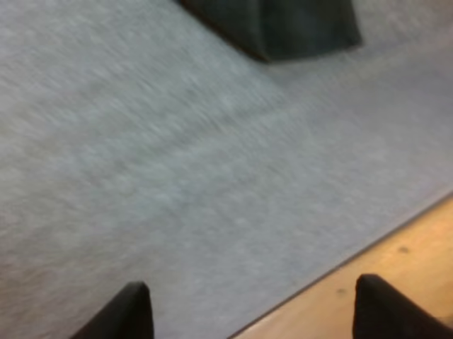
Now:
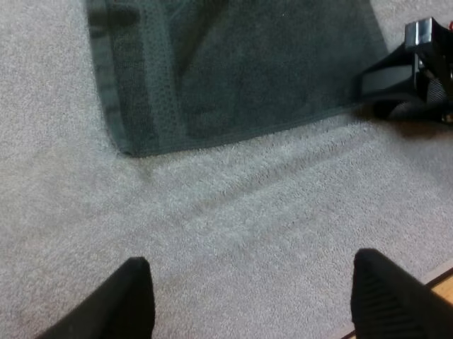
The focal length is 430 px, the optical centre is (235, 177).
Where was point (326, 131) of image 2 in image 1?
[273, 80]
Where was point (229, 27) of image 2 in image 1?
out of view
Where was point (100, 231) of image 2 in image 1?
out of view
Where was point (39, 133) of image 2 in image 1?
out of view
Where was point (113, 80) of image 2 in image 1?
out of view
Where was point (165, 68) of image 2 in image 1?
out of view
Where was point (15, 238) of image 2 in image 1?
out of view
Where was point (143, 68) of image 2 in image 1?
out of view
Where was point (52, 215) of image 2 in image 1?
out of view
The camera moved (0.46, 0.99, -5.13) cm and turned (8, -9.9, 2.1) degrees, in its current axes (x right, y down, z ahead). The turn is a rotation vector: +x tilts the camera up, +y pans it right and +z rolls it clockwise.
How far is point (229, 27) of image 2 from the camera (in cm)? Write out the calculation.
Match in image 1: out of view, so can't triangulate
Depth ≈ 41.2 cm
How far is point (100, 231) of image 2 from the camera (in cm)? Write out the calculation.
Match in image 1: out of view, so can't triangulate
Depth ≈ 35.0 cm
